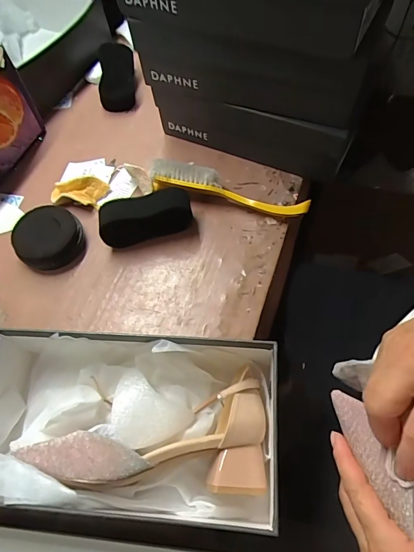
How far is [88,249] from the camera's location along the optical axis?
1.756 feet

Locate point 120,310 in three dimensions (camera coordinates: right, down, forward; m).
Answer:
(-0.113, 0.045, 0.489)

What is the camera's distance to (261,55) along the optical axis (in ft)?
1.42

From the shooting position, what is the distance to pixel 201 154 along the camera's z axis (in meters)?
0.60

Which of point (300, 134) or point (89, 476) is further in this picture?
point (300, 134)

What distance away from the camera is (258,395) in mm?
389

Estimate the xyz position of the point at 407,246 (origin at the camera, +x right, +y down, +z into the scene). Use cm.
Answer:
(55.1, -8.2, 103.4)

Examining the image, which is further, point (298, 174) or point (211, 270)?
point (298, 174)

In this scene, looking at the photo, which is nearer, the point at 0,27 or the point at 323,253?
the point at 0,27

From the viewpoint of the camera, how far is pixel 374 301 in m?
0.53

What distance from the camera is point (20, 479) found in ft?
1.04

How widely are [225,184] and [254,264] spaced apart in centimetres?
14.7

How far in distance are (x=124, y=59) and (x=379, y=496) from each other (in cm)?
71.8

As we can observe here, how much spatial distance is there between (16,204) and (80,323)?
237 millimetres

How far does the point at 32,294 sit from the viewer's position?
50.7cm

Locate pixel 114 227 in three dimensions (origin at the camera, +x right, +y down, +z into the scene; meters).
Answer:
(-0.121, -0.063, 0.491)

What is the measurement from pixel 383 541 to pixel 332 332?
0.970 ft

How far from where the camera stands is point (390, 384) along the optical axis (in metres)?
0.24

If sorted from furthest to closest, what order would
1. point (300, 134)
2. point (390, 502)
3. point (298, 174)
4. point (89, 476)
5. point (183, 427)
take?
point (298, 174), point (300, 134), point (183, 427), point (89, 476), point (390, 502)

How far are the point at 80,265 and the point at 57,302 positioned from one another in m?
0.06

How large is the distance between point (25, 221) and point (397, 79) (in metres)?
0.96

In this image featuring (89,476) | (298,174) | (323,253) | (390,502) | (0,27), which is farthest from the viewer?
(323,253)

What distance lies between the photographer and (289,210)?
20.21 inches
